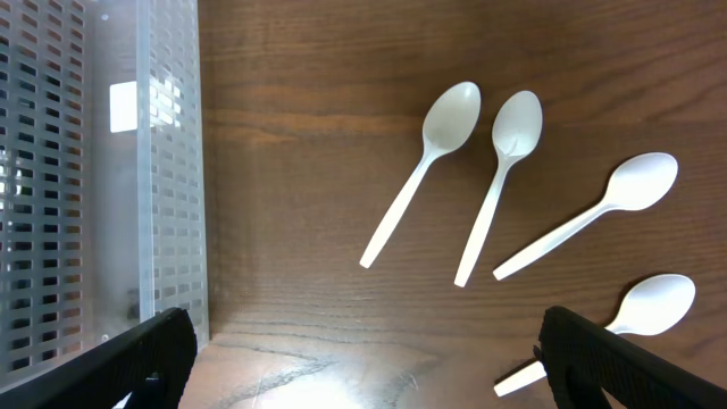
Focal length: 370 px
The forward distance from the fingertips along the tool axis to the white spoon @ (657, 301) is 14.6 centimetres.
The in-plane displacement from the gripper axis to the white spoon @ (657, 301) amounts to 22.0 centimetres right and 10.8 centimetres down.
